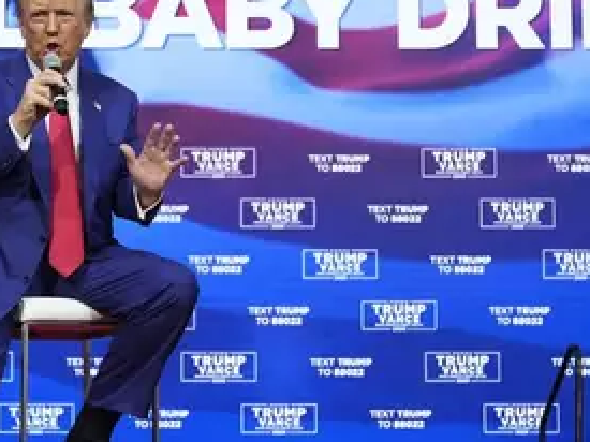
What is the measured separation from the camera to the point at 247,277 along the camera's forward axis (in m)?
7.34

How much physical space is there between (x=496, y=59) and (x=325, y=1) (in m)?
0.84

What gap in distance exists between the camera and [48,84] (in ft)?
11.0

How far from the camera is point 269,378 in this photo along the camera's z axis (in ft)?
24.0

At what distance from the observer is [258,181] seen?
24.3 feet

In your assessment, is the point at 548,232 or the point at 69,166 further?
the point at 548,232

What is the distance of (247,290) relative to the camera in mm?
7329

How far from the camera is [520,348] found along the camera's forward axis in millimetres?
7414

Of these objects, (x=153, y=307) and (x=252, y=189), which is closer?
(x=153, y=307)

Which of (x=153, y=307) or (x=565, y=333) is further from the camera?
(x=565, y=333)

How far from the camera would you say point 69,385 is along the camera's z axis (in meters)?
7.23

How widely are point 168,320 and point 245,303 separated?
3.62 m

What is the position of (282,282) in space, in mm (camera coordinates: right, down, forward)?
(-59, 278, 7348)

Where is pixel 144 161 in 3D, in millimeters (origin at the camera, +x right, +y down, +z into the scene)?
(-341, -134, 3658)

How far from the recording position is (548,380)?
7.41m

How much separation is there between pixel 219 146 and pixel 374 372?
1245mm

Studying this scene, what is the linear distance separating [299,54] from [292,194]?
2.13ft

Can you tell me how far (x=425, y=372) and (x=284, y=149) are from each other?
120 centimetres

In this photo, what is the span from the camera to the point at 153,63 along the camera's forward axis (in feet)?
24.3

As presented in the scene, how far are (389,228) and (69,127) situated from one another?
3.76 meters

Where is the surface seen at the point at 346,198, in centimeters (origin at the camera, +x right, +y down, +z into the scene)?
(23, -10, 743)
